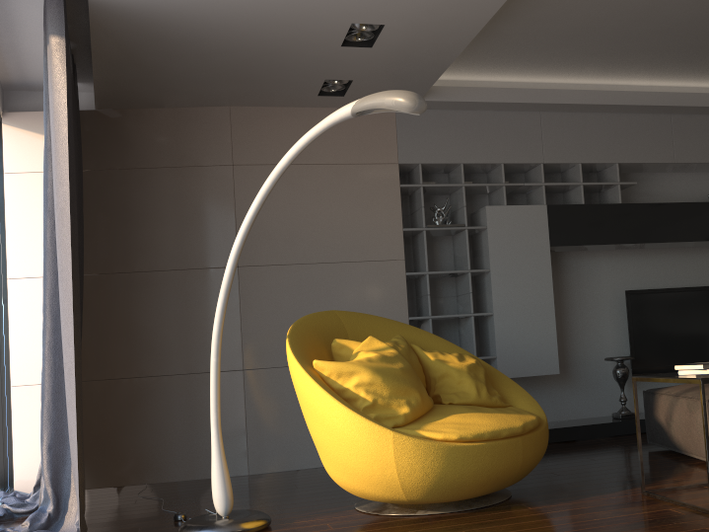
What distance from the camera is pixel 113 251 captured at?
6015 mm

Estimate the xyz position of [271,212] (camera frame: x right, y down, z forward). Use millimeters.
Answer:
(-558, -365, 6093)

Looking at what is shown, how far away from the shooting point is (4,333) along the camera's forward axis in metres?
6.05

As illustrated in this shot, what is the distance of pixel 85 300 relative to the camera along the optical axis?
598cm

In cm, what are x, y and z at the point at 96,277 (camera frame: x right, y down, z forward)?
(-169, 8, 600)

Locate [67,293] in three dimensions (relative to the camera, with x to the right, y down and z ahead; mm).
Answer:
(-1254, 124, 4031)

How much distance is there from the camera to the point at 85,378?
5933 millimetres

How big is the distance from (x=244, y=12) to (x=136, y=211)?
2.02m

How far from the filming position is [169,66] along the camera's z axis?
17.3 feet

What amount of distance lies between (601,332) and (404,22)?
3.33 meters

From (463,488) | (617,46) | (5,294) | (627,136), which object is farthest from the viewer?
(627,136)

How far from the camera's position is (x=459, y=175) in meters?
6.44

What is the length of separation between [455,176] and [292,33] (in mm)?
2144

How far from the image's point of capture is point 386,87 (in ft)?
19.0

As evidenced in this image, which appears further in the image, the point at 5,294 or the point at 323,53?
the point at 5,294

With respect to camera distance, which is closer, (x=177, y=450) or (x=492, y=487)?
(x=492, y=487)

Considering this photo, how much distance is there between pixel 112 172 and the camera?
6.07 metres

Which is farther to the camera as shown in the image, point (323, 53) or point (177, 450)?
point (177, 450)

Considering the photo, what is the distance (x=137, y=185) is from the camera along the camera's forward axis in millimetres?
6059

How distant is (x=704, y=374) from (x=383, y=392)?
4.76ft

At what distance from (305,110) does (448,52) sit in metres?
1.39

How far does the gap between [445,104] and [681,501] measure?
11.5ft

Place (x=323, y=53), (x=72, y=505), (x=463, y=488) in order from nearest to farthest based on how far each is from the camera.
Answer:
1. (x=463, y=488)
2. (x=72, y=505)
3. (x=323, y=53)
